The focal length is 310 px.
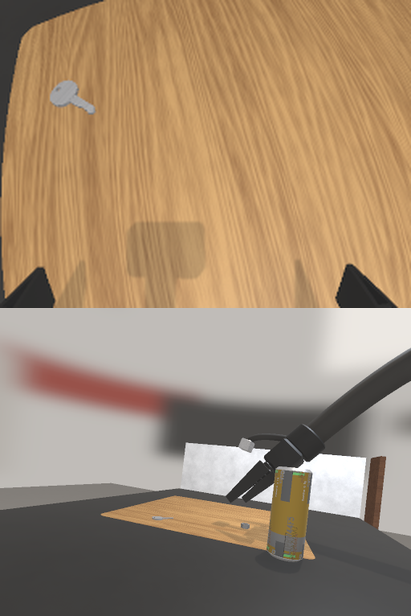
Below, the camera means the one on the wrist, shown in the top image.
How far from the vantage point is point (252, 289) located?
14.7cm

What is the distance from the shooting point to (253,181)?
0.565ft

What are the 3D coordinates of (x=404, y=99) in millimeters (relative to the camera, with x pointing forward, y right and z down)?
(193, 142, -45)

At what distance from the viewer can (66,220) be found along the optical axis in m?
0.170

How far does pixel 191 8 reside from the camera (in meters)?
0.240

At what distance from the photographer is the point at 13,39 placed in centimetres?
25.2

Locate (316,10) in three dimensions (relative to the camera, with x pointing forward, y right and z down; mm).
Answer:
(234, 92, -124)

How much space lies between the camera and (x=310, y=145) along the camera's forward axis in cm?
18.0

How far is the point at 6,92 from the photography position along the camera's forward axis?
0.725ft

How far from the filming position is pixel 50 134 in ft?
0.646

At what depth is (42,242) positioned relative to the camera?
0.165m
